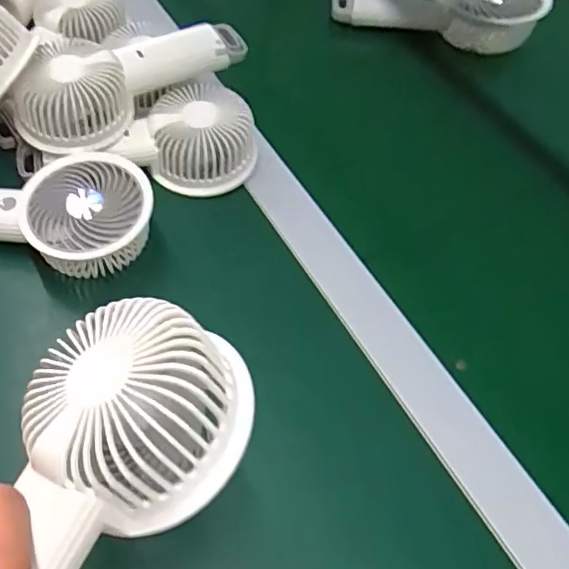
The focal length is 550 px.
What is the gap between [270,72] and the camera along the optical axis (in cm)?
68.3

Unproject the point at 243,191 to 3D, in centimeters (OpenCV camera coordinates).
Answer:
(-3.5, -7.2, 43.6)

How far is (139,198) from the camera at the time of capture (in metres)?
0.362

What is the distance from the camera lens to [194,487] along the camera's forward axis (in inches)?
7.44

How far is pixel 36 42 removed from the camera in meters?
0.371

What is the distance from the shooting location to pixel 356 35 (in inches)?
23.37

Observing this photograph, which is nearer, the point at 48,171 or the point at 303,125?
the point at 48,171

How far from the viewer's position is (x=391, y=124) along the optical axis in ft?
2.225

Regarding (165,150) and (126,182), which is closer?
(126,182)

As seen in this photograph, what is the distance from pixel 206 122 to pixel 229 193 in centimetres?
5.6

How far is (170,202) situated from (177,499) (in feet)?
0.911

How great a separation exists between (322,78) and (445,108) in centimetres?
13.4

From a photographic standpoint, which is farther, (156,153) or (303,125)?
(303,125)

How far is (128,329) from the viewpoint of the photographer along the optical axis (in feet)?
0.670

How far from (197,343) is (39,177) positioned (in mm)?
231

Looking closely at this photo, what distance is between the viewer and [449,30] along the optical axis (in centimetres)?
58.5

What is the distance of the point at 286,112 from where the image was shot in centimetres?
69.6

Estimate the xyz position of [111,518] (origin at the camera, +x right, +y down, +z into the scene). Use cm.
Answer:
(-6.1, 8.2, 18.2)

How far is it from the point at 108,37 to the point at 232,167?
0.522 feet

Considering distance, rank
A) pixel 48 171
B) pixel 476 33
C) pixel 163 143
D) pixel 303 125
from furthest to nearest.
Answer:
pixel 303 125 → pixel 476 33 → pixel 163 143 → pixel 48 171

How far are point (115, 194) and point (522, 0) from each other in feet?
1.435

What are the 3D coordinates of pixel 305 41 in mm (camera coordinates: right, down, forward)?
(15, -260, 624)

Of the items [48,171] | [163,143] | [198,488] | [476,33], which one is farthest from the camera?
[476,33]
